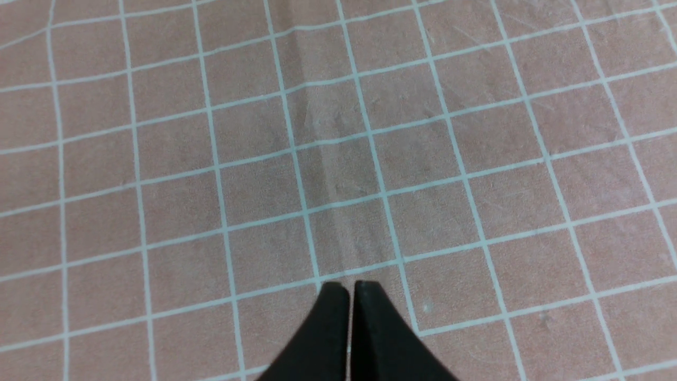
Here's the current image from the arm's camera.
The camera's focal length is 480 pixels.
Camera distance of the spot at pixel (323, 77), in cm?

30.0 centimeters

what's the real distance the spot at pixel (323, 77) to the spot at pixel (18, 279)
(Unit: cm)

21.7 centimeters

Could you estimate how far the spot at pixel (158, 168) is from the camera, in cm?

29.3 centimeters

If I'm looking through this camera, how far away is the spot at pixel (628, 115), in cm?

28.0 centimeters

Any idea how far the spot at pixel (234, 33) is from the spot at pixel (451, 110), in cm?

14.9 centimeters

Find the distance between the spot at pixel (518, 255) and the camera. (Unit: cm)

26.3 centimeters

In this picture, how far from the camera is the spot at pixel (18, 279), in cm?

28.0 centimeters

